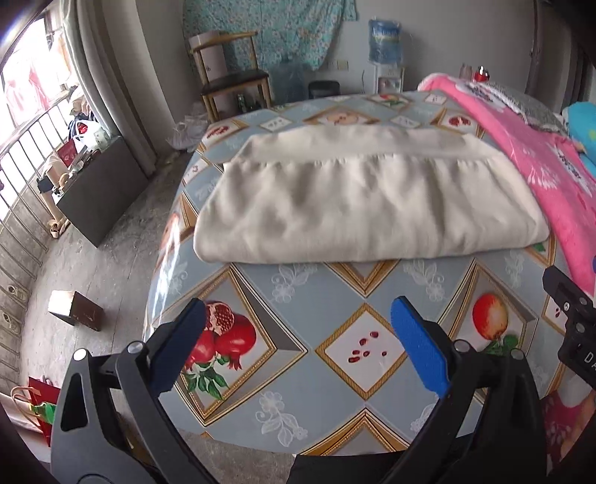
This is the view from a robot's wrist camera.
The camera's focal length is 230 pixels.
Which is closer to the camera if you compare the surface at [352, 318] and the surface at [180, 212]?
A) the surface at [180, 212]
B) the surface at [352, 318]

B)

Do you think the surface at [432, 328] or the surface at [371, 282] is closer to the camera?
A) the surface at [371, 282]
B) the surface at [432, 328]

B)

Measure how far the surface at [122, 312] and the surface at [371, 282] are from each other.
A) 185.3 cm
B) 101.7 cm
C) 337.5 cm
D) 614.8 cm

B)

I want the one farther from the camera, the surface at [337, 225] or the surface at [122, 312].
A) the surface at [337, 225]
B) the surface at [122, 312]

B)

